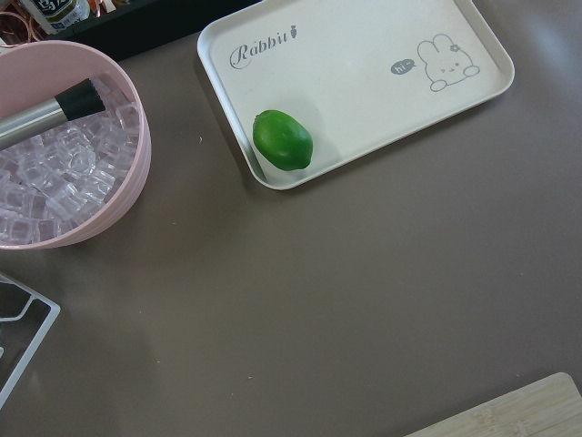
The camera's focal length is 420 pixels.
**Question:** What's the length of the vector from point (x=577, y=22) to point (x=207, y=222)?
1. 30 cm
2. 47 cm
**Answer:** 2

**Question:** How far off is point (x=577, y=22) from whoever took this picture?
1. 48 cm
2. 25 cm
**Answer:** 1

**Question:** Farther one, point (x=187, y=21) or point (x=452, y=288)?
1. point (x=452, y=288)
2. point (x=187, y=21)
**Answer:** 2

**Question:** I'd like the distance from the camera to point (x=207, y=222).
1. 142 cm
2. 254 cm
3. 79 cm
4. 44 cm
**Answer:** 4

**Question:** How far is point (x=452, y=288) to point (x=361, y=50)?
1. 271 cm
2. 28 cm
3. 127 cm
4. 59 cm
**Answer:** 2

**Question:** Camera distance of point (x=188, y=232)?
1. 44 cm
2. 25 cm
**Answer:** 1

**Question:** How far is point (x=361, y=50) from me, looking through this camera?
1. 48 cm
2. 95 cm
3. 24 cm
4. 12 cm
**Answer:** 1

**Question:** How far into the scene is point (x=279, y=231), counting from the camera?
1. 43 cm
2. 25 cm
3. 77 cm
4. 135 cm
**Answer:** 1

